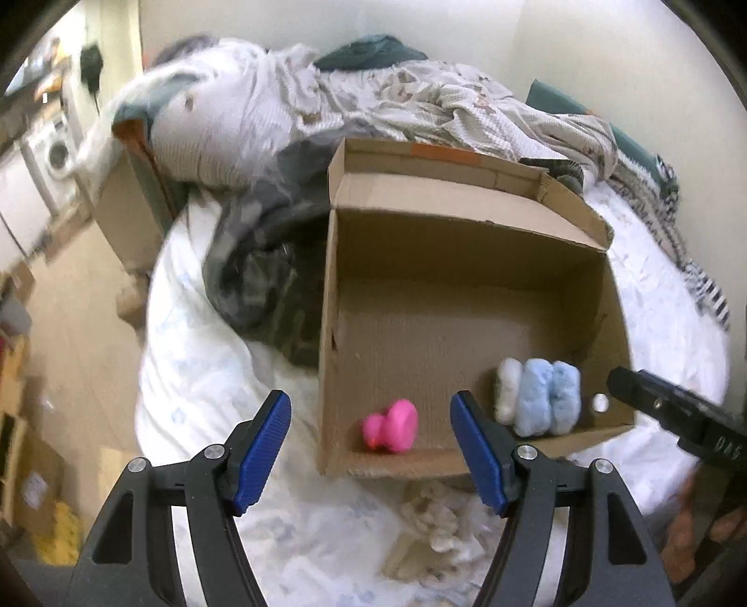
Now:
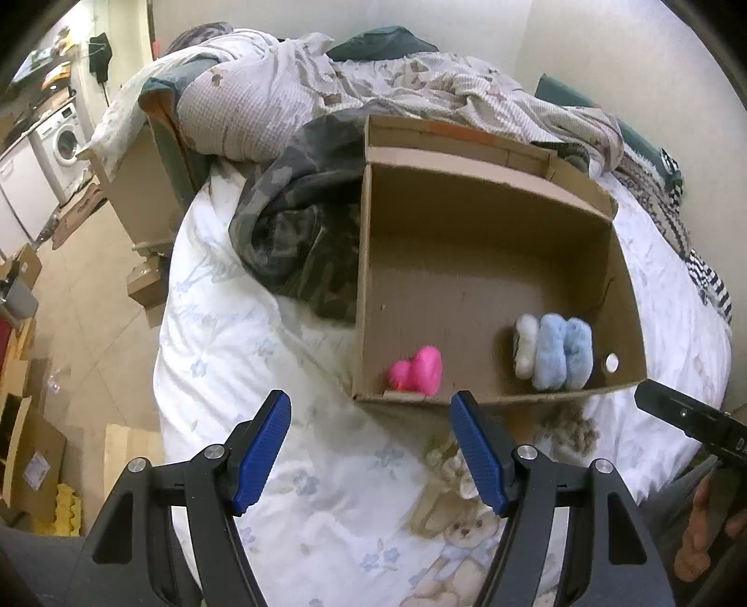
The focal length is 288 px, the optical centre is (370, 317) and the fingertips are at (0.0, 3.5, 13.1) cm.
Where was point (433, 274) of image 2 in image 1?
[411, 318]
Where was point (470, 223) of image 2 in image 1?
[451, 262]
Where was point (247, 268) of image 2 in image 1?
[219, 315]
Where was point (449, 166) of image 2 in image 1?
[427, 200]
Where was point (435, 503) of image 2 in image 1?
[407, 552]
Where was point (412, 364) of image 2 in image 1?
[384, 420]
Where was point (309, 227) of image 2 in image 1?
[279, 271]
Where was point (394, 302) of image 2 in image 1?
[368, 351]
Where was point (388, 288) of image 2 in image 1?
[362, 336]
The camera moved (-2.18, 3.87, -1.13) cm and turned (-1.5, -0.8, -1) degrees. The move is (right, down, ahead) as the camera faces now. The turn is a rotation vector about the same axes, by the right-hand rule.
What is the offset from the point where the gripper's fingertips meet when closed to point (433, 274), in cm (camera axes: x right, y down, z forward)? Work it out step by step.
Match in image 1: (411, 318)
Lens distortion: small
Corrected for the turn = (411, 318) rotated by (1.5, 0.8, 1) degrees = (415, 311)
Disparity in y = 311 - 274 = 37 px
Pixels from centre = 311 - 317 = -6 px
Depth = (focal length * move down - pixels from centre * move ahead) / disparity = (288 * 3.87 - (-6) * (-1.13)) / 37 = (1114.56 - 6.78) / 37 = 1107.78 / 37 = 29.9 cm
Right of the camera: about 6.6 cm
Down from the camera: about -4.6 cm
From the fingertips = (right, down, depth) - fingertips = (6.6, -4.6, 29.9) - (0.0, 3.5, 13.1) = (6.6, -8.1, 16.8) cm
If I closed now, would that point be between the fingertips? no
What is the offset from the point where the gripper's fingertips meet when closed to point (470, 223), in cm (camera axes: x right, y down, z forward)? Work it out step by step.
Match in image 1: (451, 262)
Lens distortion: too large to triangulate
Depth: about 27.5 cm
Right of the camera: about 10.4 cm
Down from the camera: about -9.8 cm
From the fingertips = (right, down, depth) - fingertips = (10.4, -9.8, 27.5) - (0.0, 3.5, 13.1) = (10.4, -13.3, 14.4) cm
If I closed now, would that point be between the fingertips? no
